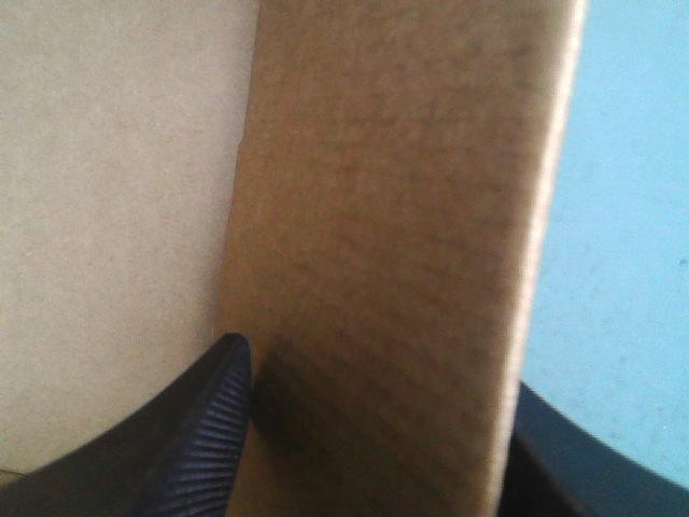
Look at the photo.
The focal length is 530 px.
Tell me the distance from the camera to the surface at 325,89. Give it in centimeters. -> around 12.0 centimeters
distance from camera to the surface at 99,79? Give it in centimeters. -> around 18.0 centimeters
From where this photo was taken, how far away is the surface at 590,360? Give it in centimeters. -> around 19.8 centimeters
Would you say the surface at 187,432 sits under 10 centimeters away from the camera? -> yes
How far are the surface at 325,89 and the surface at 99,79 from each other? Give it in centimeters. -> around 10.0 centimeters
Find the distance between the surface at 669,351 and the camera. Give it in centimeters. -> around 19.8 centimeters
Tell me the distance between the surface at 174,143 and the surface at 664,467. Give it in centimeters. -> around 21.5 centimeters
